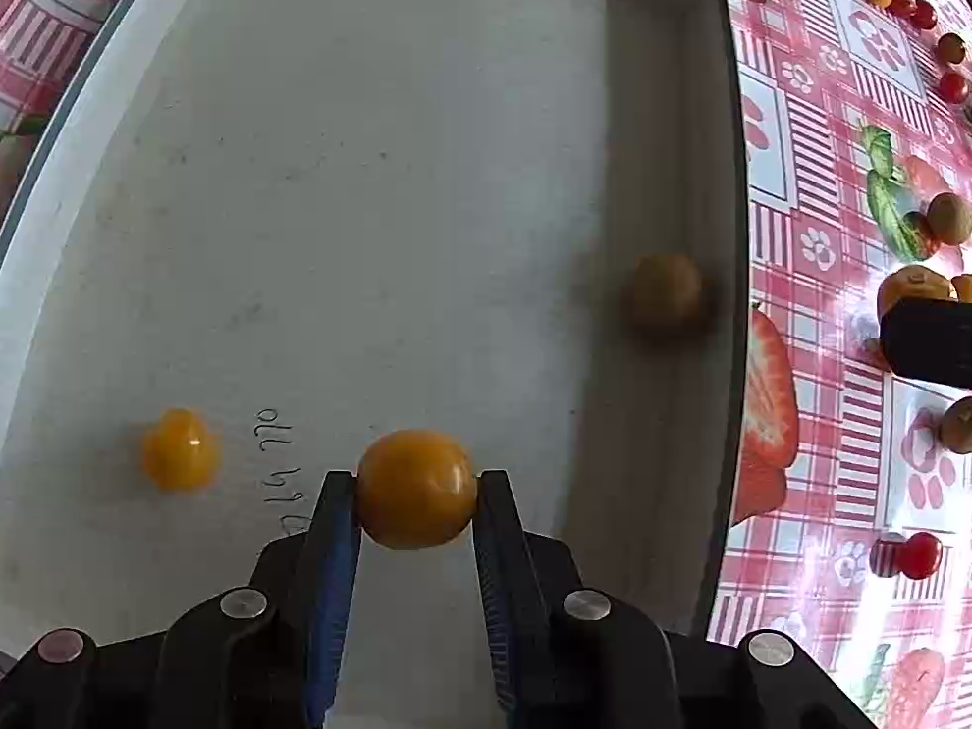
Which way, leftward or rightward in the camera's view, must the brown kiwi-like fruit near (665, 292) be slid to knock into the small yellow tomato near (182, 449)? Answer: leftward
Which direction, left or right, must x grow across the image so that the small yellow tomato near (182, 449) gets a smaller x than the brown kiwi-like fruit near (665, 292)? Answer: right
